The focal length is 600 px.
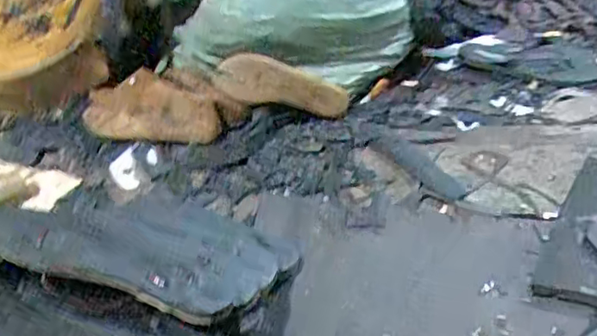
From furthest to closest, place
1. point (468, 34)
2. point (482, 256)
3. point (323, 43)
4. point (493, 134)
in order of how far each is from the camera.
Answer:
point (468, 34)
point (323, 43)
point (493, 134)
point (482, 256)

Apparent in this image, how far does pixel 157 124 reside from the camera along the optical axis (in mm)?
944

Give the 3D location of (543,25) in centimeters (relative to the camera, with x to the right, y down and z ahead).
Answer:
(52.2, -30.5, 127.1)

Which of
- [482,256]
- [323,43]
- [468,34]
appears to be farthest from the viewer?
[468,34]

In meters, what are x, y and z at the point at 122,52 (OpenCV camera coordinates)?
(-0.320, -0.212, 1.086)

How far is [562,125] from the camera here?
0.970 metres

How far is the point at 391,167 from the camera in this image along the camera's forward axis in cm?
88.2

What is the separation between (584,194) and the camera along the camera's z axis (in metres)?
0.777

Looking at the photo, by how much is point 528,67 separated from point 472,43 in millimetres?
123

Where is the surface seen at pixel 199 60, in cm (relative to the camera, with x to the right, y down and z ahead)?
(-17.6, -19.1, 106.1)

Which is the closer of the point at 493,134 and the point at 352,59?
the point at 493,134

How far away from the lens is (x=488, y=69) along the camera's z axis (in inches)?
45.18

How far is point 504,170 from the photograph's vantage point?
2.799 ft

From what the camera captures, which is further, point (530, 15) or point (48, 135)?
point (530, 15)

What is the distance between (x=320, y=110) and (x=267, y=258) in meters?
0.363

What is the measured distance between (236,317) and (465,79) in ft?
2.348

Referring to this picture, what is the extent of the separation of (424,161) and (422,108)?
0.190 meters

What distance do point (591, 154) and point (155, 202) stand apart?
64.1 cm

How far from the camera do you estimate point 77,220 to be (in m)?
0.842

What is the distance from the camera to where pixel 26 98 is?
3.377 ft

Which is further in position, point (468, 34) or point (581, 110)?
point (468, 34)

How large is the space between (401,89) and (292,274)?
51.4 cm

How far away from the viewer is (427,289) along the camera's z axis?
698 millimetres
